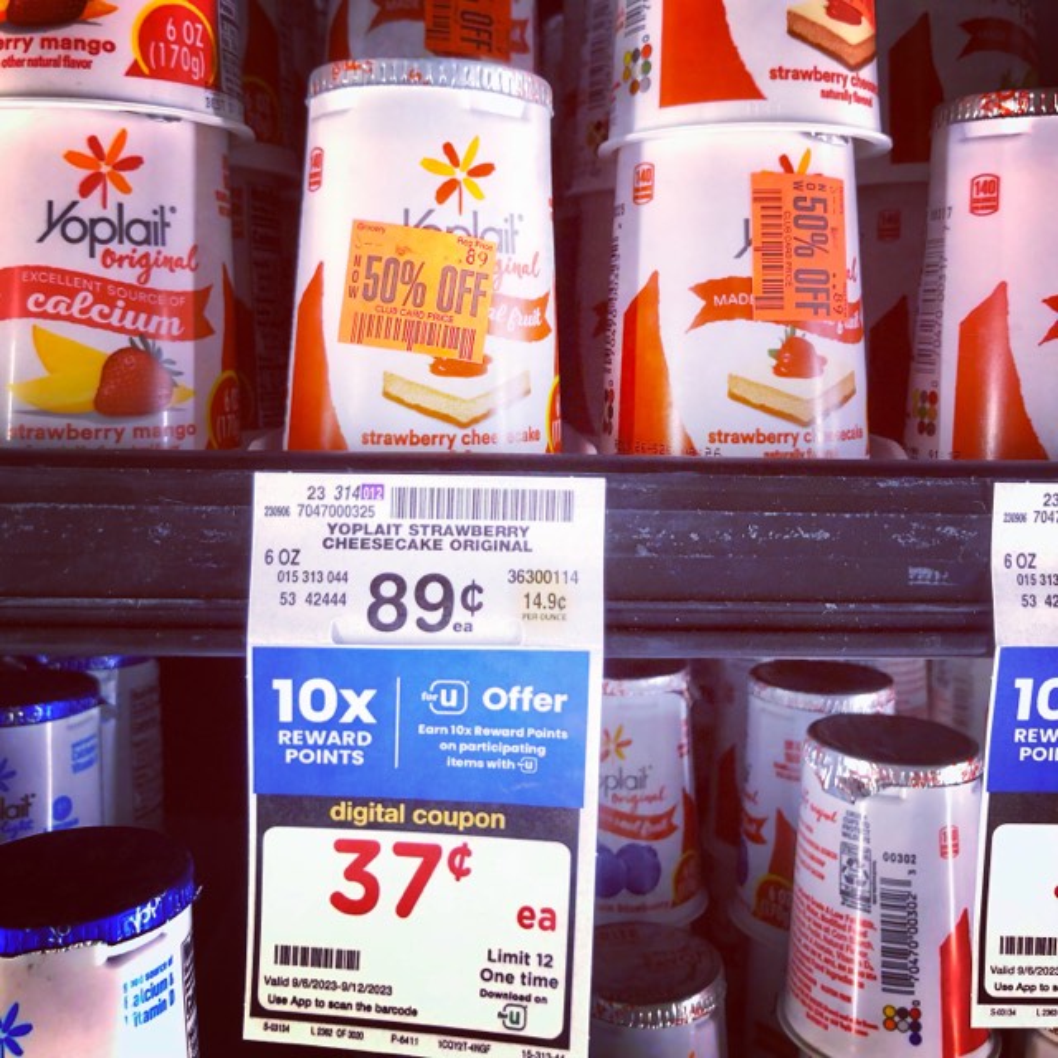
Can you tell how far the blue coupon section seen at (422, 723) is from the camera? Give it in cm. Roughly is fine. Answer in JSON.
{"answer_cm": 39}
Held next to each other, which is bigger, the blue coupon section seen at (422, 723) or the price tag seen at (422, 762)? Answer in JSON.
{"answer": "price tag"}
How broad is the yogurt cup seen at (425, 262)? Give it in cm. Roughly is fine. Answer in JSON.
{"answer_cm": 6}
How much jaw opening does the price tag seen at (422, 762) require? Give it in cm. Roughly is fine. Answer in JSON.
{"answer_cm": 8}
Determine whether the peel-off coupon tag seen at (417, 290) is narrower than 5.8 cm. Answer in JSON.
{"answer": true}
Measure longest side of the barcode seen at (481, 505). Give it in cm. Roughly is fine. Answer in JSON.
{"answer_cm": 4}
